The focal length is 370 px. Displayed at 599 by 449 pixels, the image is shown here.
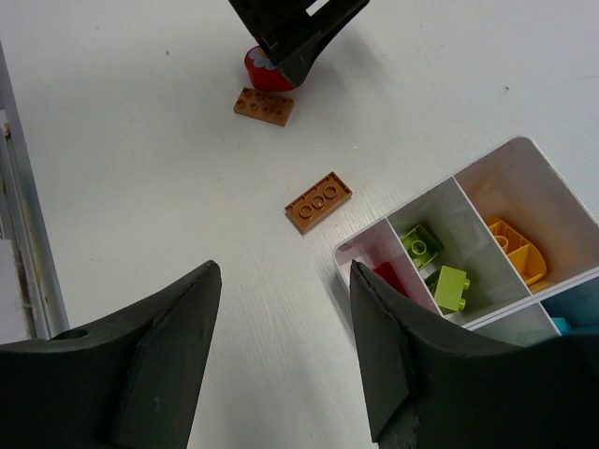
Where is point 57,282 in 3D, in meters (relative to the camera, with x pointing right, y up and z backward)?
(-0.262, -0.057, -0.392)

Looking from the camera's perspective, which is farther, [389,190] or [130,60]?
[130,60]

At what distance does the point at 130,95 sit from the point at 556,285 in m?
0.480

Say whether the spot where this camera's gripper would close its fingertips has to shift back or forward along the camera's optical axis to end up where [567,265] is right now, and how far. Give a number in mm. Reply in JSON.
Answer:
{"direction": "forward", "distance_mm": 97}

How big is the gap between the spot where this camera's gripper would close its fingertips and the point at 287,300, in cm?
21.5

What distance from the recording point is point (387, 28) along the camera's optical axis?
0.439 m

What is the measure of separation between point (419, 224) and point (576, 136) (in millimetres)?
199

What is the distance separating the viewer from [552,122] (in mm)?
380

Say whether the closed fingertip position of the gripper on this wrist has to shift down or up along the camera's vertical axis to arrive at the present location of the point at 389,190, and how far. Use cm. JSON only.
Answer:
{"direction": "up", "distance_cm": 5.7}

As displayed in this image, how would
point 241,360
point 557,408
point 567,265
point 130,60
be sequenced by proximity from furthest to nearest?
point 130,60
point 241,360
point 567,265
point 557,408

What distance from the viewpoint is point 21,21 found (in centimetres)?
51.8

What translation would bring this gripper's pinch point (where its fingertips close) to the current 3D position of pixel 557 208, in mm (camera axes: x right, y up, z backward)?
(175, 31, -88)

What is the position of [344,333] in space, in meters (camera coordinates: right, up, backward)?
(0.042, -0.097, -0.343)

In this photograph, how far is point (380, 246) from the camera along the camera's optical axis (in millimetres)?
320

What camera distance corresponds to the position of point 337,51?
43.8 cm

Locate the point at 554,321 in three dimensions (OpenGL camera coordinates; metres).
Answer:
(0.189, -0.068, -0.269)

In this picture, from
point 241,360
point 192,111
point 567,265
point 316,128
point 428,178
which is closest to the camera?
point 567,265

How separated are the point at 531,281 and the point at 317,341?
0.184m

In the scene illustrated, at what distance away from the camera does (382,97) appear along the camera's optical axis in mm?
412

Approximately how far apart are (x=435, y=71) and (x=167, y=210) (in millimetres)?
340

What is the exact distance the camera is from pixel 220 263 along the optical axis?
37.7 centimetres

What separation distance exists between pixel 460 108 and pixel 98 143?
422mm

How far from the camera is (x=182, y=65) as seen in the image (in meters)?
0.459

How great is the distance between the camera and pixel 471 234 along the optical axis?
10.43 inches

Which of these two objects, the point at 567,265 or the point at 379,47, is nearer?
the point at 567,265

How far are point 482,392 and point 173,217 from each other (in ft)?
1.268

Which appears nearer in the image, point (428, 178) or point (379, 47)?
point (428, 178)
